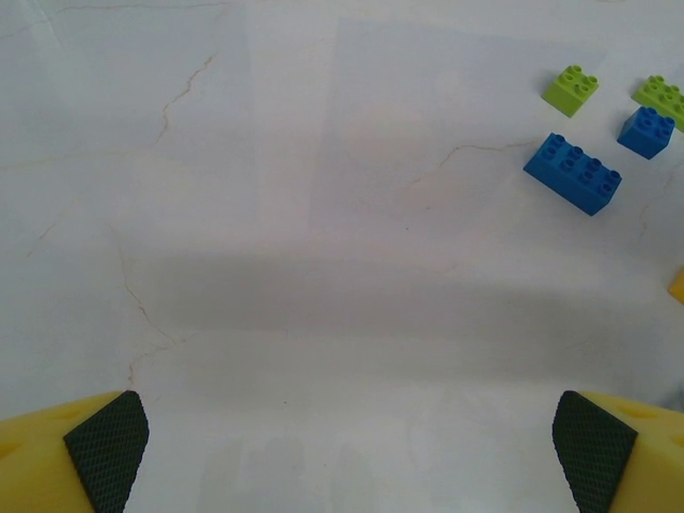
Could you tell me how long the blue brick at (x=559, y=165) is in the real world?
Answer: 62 millimetres
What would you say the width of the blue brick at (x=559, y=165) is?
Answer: 36 millimetres
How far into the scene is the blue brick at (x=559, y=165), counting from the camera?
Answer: 312 millimetres
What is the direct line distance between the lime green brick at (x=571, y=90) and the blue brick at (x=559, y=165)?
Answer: 88 millimetres
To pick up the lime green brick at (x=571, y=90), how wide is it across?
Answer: 30 millimetres
